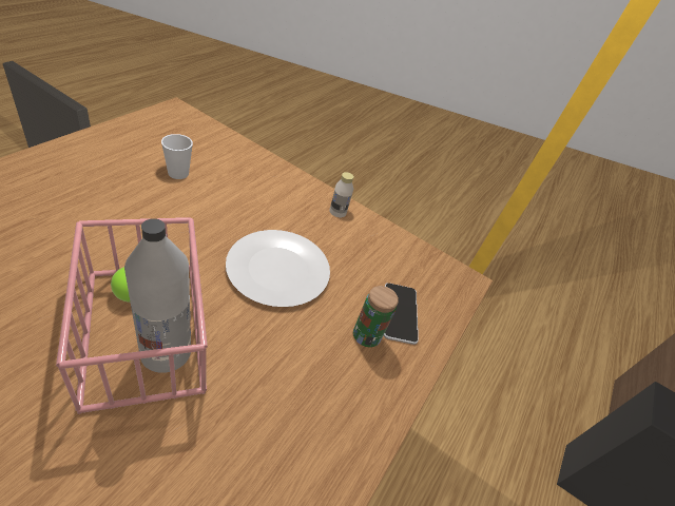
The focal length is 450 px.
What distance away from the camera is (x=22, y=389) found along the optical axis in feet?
2.365

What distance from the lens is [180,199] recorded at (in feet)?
3.654

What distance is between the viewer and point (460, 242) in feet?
8.980

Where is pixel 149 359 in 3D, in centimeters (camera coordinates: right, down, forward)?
(-32.2, 18.3, 76.5)

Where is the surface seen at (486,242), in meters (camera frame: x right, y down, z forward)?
(0.711, -0.048, 2.131)

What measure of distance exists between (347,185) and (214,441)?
665 millimetres

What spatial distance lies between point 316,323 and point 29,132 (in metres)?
2.222

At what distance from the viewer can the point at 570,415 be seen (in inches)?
79.51

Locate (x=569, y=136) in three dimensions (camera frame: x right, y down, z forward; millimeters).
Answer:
(880, -443, 1701)

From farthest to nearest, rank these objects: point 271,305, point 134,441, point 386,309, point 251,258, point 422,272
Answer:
1. point 422,272
2. point 251,258
3. point 271,305
4. point 386,309
5. point 134,441

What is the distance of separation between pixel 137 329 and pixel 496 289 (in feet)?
7.104

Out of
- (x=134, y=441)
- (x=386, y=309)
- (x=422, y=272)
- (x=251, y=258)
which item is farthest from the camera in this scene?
(x=422, y=272)

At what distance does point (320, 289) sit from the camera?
985 mm

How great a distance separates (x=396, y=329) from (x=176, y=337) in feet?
1.474

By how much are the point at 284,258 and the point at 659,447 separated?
135.6 centimetres

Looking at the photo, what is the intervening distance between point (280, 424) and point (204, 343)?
0.683ft

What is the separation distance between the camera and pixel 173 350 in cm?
66.3

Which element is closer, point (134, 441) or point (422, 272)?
point (134, 441)

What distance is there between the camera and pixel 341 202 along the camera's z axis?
116.0 centimetres

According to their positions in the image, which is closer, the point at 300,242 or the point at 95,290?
the point at 95,290

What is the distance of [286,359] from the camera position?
85.9 cm

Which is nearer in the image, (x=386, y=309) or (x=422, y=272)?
(x=386, y=309)

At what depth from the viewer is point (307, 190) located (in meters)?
1.250
